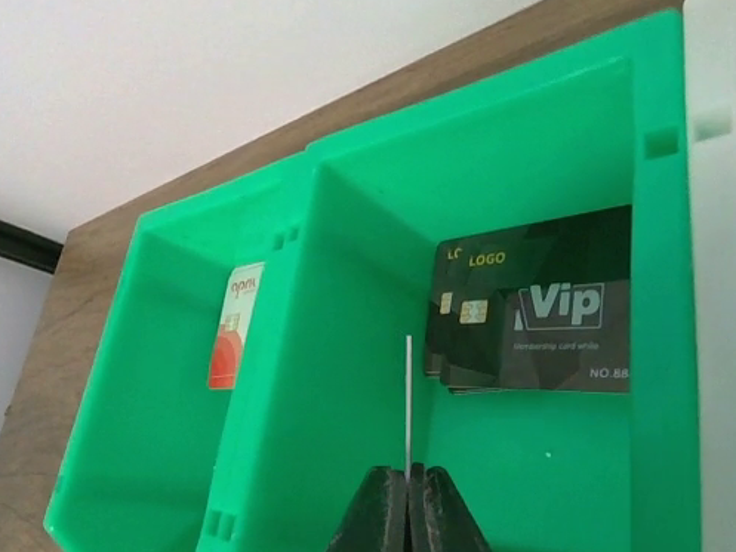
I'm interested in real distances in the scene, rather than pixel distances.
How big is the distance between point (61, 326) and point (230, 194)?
37.7cm

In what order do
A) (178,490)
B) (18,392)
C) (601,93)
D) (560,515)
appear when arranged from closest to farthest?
(601,93) < (560,515) < (178,490) < (18,392)

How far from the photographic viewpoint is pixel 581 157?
165mm

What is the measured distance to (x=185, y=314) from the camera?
11.25 inches

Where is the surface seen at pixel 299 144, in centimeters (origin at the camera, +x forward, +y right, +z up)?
(36.6, -4.2, 8.2)

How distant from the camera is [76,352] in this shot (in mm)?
483

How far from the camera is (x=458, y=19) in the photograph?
289mm

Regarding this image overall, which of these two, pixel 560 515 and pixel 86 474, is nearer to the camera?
pixel 560 515

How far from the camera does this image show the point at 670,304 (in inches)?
4.00

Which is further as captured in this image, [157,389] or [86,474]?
[157,389]

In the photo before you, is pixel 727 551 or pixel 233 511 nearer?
pixel 727 551

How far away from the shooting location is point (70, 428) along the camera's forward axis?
1.444 feet

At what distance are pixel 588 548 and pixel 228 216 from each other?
0.18 meters

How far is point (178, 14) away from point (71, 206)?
306mm

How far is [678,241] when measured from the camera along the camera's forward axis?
0.343 ft

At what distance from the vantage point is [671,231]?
0.11m

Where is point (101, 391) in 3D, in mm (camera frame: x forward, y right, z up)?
(251, -114, -50)

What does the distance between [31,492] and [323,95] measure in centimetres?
36.8

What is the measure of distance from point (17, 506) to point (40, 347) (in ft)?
0.49

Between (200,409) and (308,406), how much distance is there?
0.417 ft

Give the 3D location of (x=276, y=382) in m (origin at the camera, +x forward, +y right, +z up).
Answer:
(0.168, -0.026, -0.031)

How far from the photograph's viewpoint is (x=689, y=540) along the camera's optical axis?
8.6 cm

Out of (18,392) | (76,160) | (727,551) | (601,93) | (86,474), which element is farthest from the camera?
(18,392)
